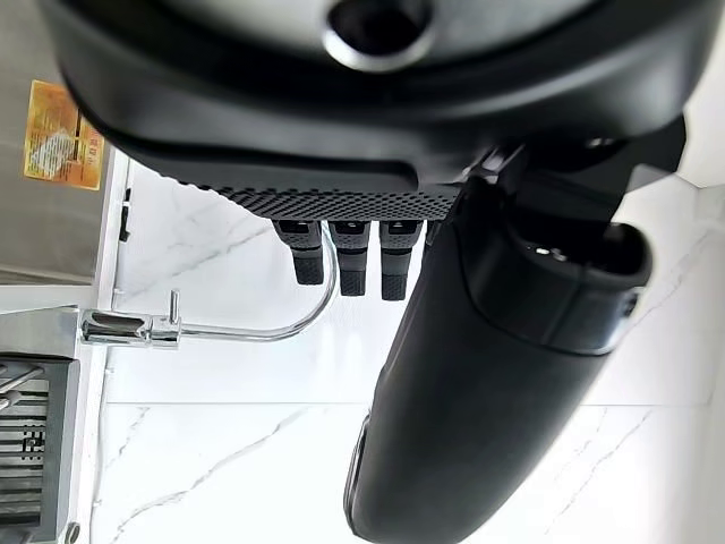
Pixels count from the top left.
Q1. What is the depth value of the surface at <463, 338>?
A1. 6.4 centimeters.

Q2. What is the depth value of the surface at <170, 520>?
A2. 55.5 centimeters.

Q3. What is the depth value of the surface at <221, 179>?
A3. 6.9 centimeters.

